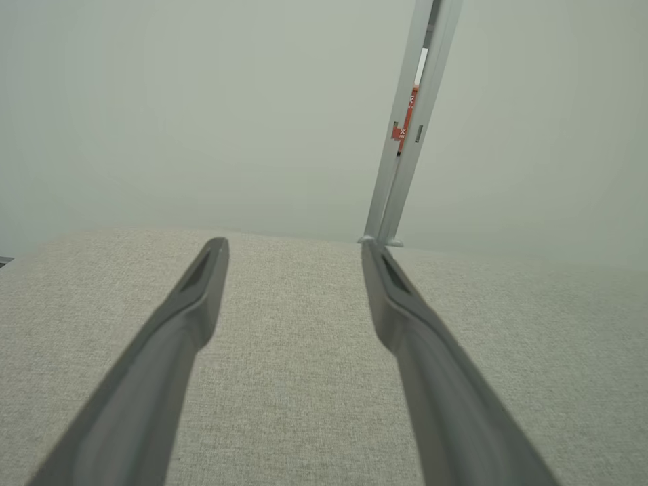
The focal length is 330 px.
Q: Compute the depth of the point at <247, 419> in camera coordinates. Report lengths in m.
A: About 0.221 m
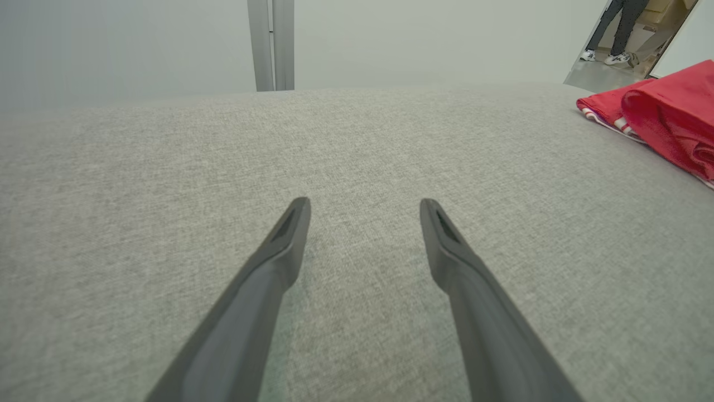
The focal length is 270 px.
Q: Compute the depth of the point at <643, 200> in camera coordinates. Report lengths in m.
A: About 0.181 m
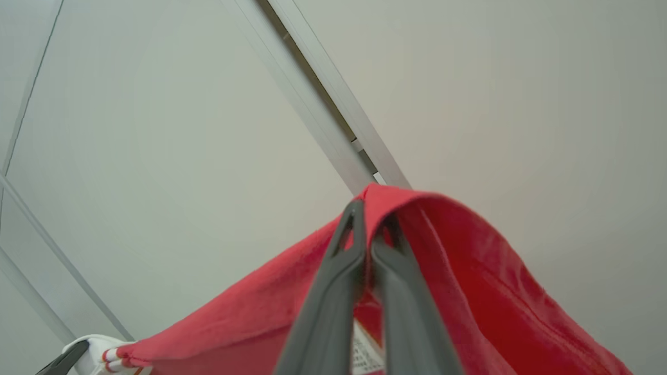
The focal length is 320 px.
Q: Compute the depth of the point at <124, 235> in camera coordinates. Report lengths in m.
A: About 0.775 m
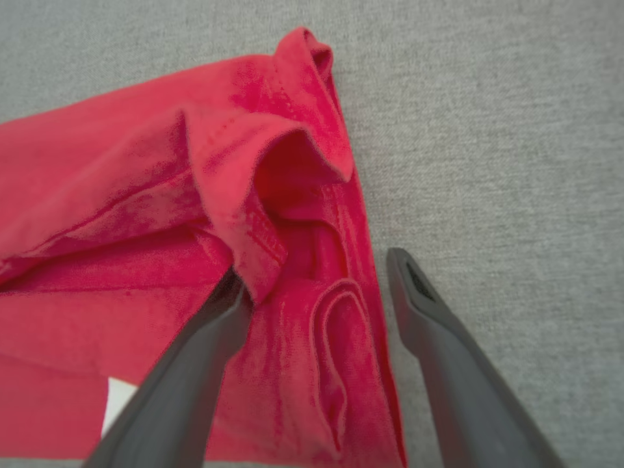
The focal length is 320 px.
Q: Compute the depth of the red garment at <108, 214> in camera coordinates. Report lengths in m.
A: About 0.098 m
